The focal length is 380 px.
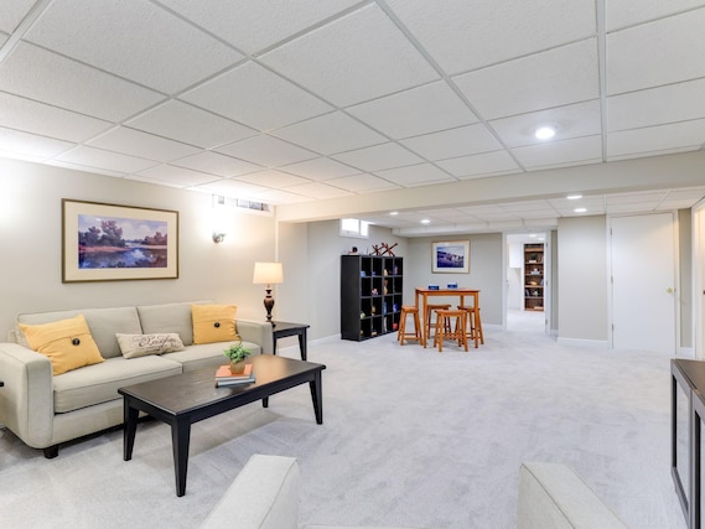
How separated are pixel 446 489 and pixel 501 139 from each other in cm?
234

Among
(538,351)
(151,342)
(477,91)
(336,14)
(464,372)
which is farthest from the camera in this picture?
(538,351)

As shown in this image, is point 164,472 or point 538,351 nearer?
point 164,472

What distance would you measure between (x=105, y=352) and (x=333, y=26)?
3433mm

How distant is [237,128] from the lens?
2609mm

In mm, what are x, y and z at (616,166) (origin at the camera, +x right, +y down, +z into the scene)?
(2297, -852, 3293)

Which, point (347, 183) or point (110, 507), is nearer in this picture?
point (110, 507)

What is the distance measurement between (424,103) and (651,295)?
5.66m

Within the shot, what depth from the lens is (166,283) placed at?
14.3 ft

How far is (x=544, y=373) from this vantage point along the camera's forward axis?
182 inches

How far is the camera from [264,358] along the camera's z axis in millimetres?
3456

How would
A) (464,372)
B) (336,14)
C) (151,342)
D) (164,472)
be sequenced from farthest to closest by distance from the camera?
(464,372) → (151,342) → (164,472) → (336,14)

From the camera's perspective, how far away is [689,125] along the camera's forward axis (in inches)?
97.2

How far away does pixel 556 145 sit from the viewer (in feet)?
9.48

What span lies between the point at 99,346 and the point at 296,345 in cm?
286

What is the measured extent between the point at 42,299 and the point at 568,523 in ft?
13.7

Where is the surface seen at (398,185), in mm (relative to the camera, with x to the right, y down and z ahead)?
(514, -884, 4271)

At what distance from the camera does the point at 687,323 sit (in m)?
5.54

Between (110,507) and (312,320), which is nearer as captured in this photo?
(110,507)

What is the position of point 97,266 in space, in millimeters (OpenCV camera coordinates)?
(-2491, 23, 3811)

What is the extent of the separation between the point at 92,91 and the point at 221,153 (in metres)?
1.12

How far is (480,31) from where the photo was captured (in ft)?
5.01

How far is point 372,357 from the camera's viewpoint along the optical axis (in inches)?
217
